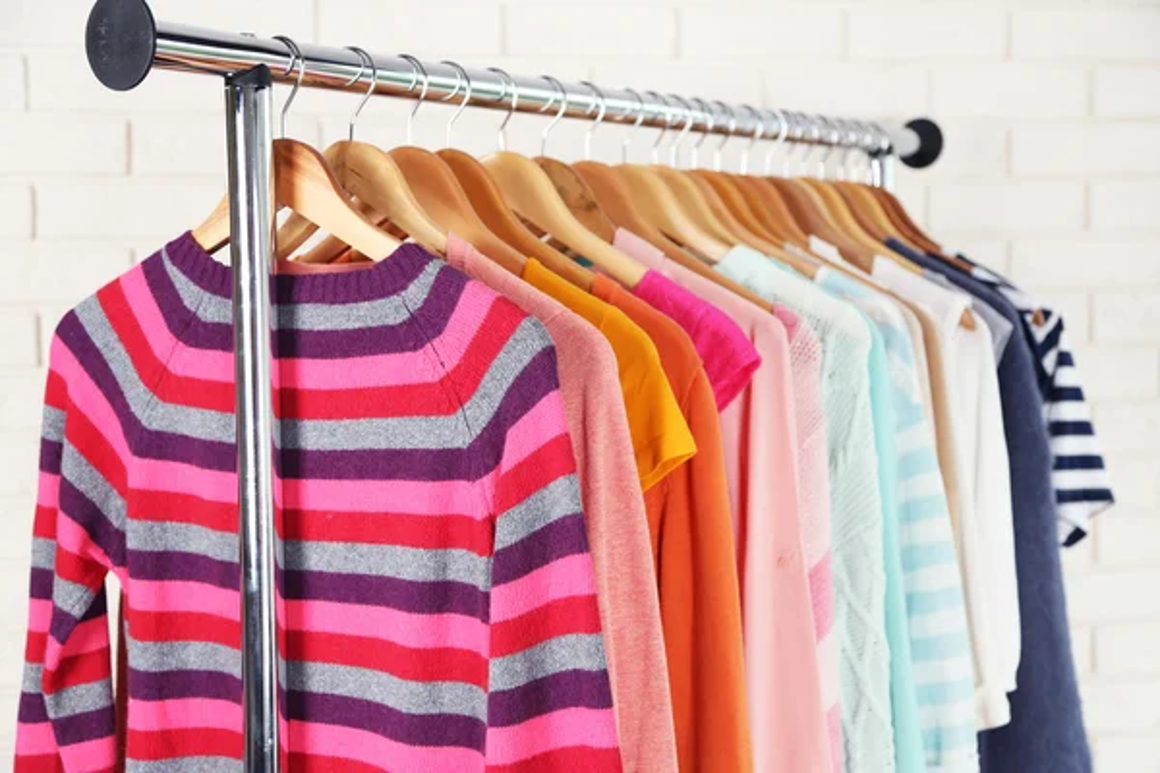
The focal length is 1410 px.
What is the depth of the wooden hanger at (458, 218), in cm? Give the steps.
Edge pixels: (406, 145), (518, 275)
Physical size ≈ 13.9 cm
Size in pixels = √((518 − 406)² + (275 − 145)²) = 172 px
Depth = focal length × physical size / size in pixels = 1410 × 13.9 / 172 = 113.9 cm
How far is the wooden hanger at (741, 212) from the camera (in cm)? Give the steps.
Edge pixels: (699, 168), (782, 246)
Physical size ≈ 12.5 cm
Size in pixels = √((782 − 699)² + (246 − 168)²) = 114 px
Depth = focal length × physical size / size in pixels = 1410 × 12.5 / 114 = 154.6 cm
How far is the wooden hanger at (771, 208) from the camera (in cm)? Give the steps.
Edge pixels: (730, 176), (807, 246)
Physical size ≈ 11.9 cm
Size in pixels = √((807 − 730)² + (246 − 176)²) = 104 px
Depth = focal length × physical size / size in pixels = 1410 × 11.9 / 104 = 161.3 cm
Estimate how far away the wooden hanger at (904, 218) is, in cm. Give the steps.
Edge pixels: (872, 185), (934, 253)
Physical size ≈ 11.7 cm
Size in pixels = √((934 − 872)² + (253 − 185)²) = 92 px
Depth = focal length × physical size / size in pixels = 1410 × 11.7 / 92 = 179.3 cm
